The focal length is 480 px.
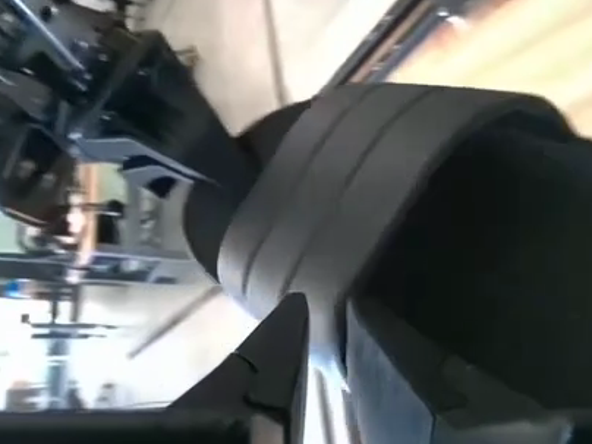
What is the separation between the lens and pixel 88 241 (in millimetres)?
3158

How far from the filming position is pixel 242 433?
34 mm

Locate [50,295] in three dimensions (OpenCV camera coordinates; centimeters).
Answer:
(-195.8, 58.5, 373.1)

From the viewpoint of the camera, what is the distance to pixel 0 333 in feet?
11.685

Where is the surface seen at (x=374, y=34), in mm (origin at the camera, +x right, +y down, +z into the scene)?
(117, -279, 715)

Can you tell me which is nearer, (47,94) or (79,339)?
(47,94)

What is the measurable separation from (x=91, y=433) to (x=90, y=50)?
18.9 centimetres

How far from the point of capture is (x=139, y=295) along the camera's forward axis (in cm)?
421.5

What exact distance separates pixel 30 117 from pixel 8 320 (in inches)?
159.50

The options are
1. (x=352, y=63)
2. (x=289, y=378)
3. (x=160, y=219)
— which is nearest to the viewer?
(x=289, y=378)

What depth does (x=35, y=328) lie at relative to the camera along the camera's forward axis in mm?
3690

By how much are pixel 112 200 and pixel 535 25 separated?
3313mm

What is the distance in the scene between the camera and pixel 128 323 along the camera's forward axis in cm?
429.4

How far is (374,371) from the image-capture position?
8.1 cm

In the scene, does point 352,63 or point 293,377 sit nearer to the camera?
point 293,377

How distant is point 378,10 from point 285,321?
28.54 inches

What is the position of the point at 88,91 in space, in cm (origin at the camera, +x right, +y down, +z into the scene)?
(-8.6, -5.4, 19.8)

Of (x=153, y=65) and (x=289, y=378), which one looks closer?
(x=289, y=378)

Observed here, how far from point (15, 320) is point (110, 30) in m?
4.110

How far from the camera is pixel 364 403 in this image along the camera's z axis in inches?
3.44

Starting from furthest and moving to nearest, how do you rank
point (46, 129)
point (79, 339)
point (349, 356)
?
point (79, 339), point (46, 129), point (349, 356)

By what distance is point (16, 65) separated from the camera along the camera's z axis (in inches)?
7.11

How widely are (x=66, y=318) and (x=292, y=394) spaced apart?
166.63 inches
